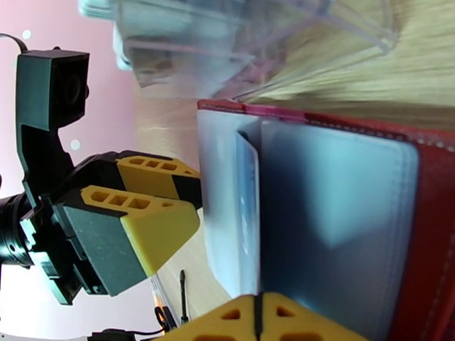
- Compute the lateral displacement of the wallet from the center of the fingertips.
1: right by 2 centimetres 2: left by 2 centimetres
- 1
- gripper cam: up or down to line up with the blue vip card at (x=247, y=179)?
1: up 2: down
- 1
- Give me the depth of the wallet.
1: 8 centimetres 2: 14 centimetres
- 1
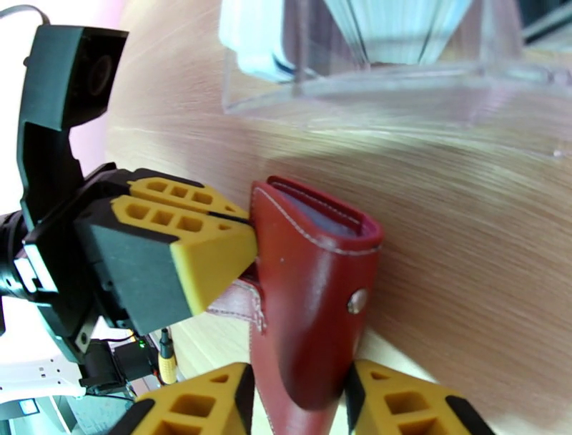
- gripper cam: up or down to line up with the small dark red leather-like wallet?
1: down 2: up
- 2
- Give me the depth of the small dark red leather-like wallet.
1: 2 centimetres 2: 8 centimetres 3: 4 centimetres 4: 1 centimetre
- 2
